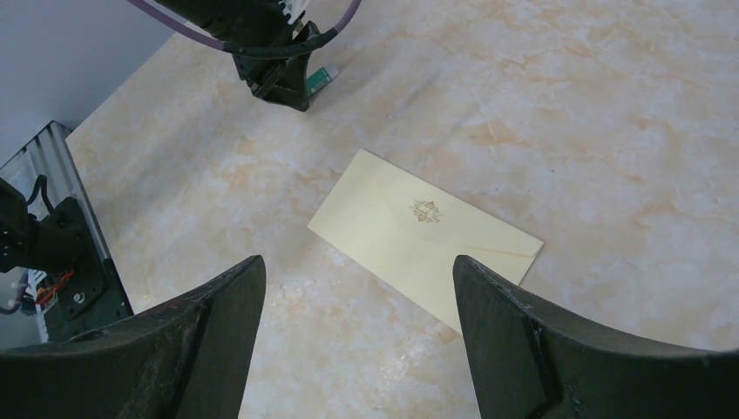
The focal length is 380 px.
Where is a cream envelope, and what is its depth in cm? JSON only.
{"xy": [393, 222], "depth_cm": 39.6}
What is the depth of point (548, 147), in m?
0.37
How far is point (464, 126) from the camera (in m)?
0.41
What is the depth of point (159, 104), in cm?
60.3
